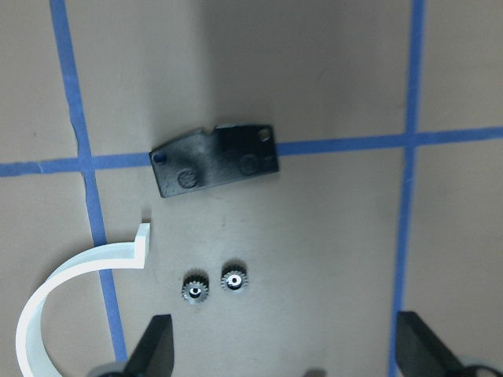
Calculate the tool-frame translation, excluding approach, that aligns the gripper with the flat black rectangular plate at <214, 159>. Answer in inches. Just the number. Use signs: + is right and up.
[-1.6, 2.7]
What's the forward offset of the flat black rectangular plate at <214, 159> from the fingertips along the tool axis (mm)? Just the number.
108
